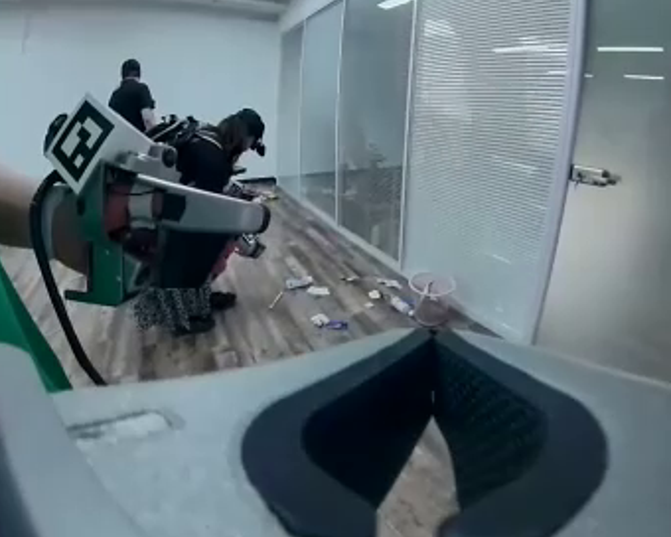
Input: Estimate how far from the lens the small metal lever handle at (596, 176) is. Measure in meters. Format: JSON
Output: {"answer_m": 0.87}
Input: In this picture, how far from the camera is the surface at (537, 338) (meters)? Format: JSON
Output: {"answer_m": 1.40}
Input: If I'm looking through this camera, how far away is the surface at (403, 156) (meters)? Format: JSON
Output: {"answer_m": 1.94}
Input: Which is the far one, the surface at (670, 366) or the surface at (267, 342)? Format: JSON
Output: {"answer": "surface at (267, 342)"}
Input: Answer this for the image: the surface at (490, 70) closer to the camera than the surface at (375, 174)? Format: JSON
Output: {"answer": true}
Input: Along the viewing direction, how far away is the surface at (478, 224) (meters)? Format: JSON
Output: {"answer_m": 1.52}
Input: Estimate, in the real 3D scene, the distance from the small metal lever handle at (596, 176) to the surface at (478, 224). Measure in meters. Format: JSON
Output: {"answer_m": 0.71}
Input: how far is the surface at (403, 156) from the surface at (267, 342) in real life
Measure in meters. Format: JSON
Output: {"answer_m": 1.43}
